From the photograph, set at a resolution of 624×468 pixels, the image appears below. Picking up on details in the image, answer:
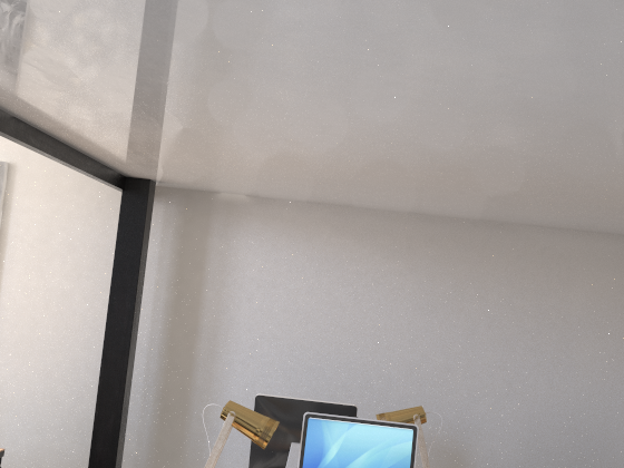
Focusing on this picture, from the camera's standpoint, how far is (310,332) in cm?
611

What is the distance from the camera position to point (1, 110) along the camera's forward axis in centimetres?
388

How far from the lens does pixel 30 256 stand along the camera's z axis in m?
6.25

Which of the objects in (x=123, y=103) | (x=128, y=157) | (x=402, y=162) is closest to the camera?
(x=123, y=103)

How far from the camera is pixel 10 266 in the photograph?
6.25m

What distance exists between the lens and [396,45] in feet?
7.46

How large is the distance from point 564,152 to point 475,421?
298 cm

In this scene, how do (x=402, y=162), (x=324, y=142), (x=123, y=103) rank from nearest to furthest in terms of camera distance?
(x=123, y=103)
(x=324, y=142)
(x=402, y=162)

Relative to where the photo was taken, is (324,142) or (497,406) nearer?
(324,142)

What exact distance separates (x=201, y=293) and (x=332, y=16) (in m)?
4.22

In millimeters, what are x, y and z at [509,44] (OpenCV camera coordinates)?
(433, -416, 2158)

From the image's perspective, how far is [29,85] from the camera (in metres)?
3.30

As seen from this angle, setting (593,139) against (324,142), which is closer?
(593,139)

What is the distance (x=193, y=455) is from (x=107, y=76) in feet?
11.8

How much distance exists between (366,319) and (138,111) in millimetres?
2874

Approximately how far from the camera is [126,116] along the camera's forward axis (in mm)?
3704

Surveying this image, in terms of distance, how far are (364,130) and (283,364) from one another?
294 cm

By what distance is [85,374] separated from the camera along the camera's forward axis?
617 centimetres

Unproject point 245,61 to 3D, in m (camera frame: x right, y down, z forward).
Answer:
(-0.17, -0.45, 2.61)

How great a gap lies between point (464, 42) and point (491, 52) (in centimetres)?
9

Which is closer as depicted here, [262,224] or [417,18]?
[417,18]

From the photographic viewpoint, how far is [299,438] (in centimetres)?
464

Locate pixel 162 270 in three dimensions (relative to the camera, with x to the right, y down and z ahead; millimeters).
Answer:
(-936, 227, 6196)
